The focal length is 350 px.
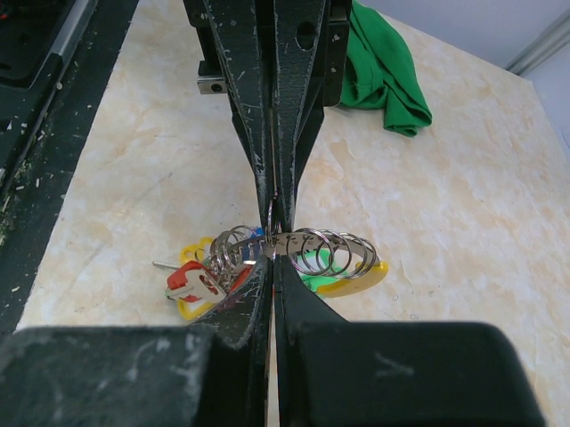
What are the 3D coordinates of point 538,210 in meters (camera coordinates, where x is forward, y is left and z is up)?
(0.497, -0.365, 0.009)

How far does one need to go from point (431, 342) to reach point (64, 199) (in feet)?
0.94

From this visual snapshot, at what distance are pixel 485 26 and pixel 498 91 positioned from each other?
141 millimetres

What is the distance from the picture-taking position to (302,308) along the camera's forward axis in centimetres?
8.9

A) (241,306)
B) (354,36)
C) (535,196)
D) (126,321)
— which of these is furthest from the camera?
(535,196)

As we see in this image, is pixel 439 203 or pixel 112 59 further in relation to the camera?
pixel 439 203

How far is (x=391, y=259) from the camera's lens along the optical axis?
352mm

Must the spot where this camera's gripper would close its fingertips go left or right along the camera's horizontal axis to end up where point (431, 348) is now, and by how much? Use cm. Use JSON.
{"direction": "right", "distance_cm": 1.8}

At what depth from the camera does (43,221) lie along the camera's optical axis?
261mm

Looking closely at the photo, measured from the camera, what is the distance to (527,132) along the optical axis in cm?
59.1

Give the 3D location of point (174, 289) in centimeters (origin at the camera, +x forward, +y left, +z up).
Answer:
(22.2, 7.1, -4.7)

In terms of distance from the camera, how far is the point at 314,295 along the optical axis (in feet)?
0.33

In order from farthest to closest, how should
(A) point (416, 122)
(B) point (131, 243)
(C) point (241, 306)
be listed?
(A) point (416, 122), (B) point (131, 243), (C) point (241, 306)

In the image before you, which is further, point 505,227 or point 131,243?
point 505,227

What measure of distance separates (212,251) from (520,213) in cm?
46.3

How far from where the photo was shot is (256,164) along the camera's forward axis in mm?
146

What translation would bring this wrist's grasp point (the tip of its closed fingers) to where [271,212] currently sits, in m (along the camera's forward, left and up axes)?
(0.003, 0.002, 0.022)

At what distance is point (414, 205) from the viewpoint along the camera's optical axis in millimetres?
401

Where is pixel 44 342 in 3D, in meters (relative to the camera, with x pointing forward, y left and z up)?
(0.033, 0.023, -0.012)

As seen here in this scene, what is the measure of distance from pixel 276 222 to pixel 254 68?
65mm

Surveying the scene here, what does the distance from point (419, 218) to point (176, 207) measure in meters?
0.26

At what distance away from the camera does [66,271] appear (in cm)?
23.7

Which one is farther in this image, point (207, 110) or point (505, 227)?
point (505, 227)

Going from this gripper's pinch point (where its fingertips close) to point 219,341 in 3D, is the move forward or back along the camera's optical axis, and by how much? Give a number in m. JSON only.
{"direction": "back", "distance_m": 0.113}

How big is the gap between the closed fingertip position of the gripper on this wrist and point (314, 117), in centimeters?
8.4

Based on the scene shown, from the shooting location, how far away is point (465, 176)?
0.46 meters

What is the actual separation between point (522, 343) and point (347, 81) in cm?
34.8
